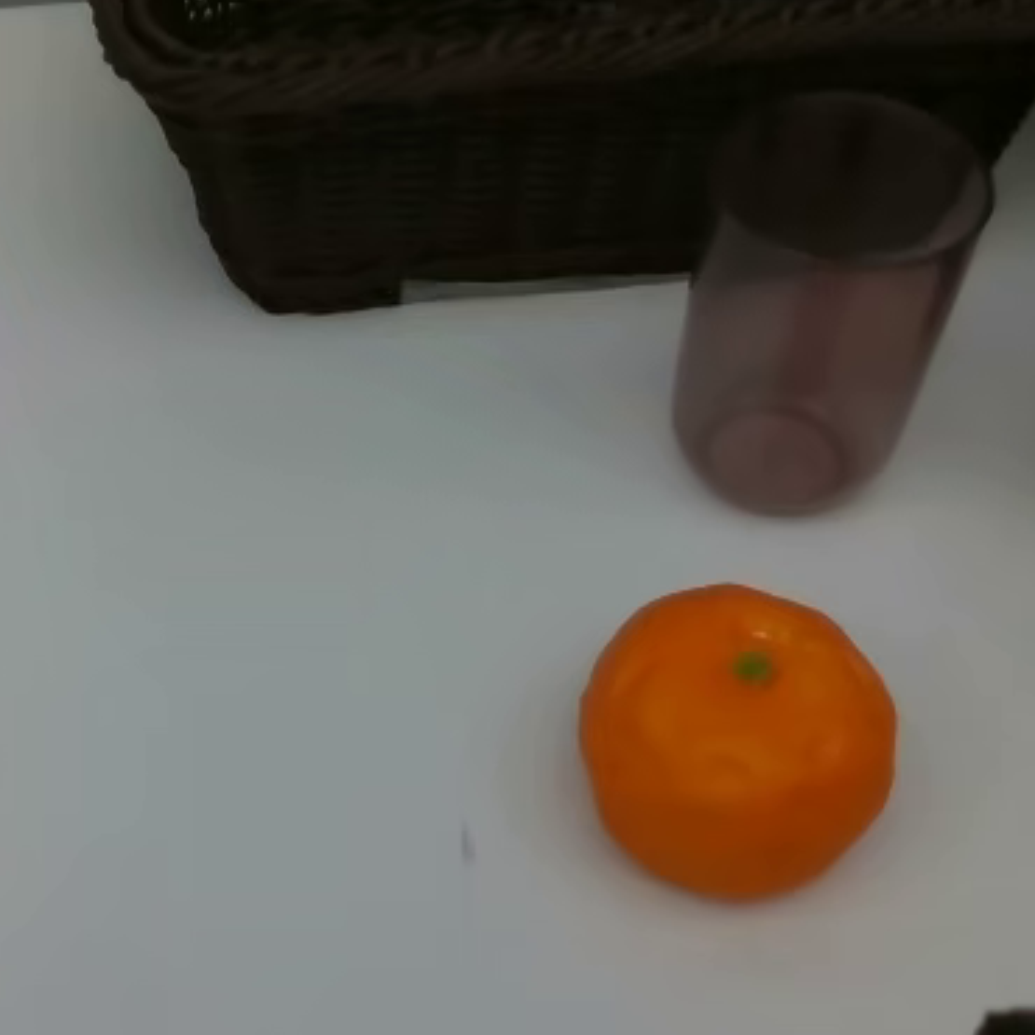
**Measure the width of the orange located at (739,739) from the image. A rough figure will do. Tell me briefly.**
To fit around the orange located at (739,739), the fingers should spread 7 cm.

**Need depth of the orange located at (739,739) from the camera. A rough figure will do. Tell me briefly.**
From where the picture was taken, the orange located at (739,739) is about 39 cm away.

